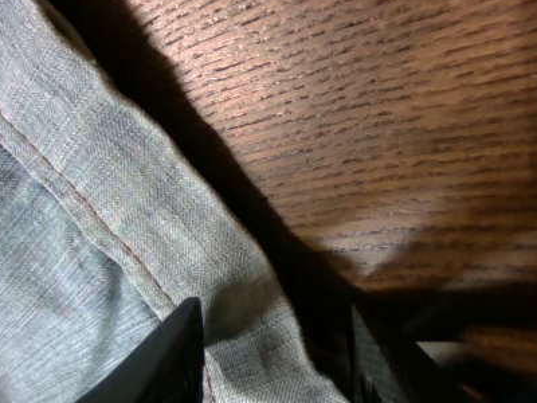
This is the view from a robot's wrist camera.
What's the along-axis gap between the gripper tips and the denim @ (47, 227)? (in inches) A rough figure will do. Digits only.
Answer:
1
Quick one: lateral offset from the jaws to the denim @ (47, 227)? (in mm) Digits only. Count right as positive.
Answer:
-64
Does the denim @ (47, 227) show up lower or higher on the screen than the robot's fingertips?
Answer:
higher
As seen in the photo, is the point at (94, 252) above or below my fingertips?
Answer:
above
